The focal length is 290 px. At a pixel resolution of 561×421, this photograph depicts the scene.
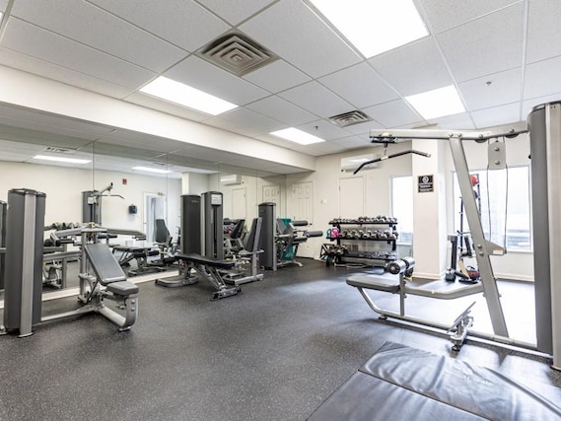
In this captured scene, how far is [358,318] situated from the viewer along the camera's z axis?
332 cm

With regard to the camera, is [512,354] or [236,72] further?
[236,72]

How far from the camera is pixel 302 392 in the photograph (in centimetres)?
192

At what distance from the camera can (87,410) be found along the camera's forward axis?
5.74 feet

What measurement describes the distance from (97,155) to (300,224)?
452 cm

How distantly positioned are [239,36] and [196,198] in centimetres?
332

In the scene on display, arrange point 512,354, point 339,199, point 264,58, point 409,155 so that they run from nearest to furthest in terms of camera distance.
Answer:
point 512,354 → point 264,58 → point 409,155 → point 339,199

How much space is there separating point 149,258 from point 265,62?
253 inches

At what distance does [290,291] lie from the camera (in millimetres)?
4634

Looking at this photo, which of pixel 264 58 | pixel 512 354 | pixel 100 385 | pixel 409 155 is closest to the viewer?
pixel 100 385

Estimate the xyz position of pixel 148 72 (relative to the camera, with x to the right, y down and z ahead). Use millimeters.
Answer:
(-1538, -1605, 3376)

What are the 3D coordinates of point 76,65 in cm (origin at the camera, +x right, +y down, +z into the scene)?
(-225, -160, 319)

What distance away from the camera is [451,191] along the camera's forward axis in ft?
19.8

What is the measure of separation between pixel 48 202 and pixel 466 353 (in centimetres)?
605

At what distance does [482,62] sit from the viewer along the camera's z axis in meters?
3.20

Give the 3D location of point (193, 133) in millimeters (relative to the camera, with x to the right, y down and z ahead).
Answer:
(-1527, -1351, 5108)

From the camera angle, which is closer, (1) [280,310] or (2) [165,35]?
(2) [165,35]

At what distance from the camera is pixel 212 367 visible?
2.27 meters

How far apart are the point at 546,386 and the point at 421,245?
3.71 m

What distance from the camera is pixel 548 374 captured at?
2130mm

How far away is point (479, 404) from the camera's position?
1681 mm

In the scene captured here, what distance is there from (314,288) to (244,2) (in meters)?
3.95
